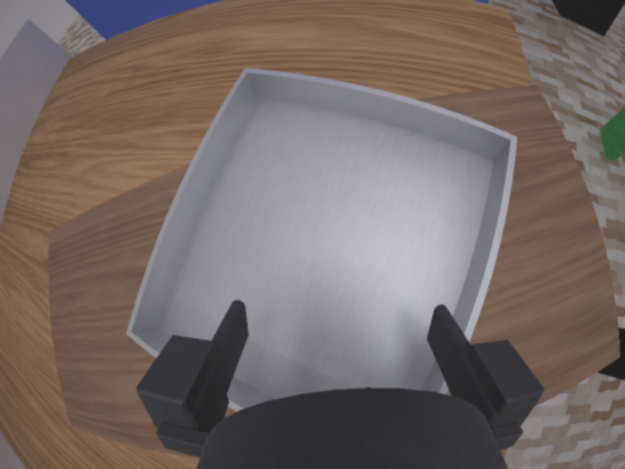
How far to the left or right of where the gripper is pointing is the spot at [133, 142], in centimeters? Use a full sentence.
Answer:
In the left-right direction, the spot at [133, 142] is displaced from the claw by 25.5 centimeters to the left.
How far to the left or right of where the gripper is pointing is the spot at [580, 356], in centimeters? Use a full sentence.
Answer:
In the left-right direction, the spot at [580, 356] is displaced from the claw by 23.3 centimeters to the right.
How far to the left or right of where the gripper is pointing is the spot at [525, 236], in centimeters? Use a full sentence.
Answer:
In the left-right direction, the spot at [525, 236] is displaced from the claw by 16.7 centimeters to the right.
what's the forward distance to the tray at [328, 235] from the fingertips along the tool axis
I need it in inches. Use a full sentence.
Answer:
Only counting the approach direction, the tray at [328, 235] is forward of the fingertip plane by 4.2 inches.
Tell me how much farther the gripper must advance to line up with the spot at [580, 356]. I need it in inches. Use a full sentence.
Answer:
To be level with the spot at [580, 356], the gripper must still advance 0.8 inches.
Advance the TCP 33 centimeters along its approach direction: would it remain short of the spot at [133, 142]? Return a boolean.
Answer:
False
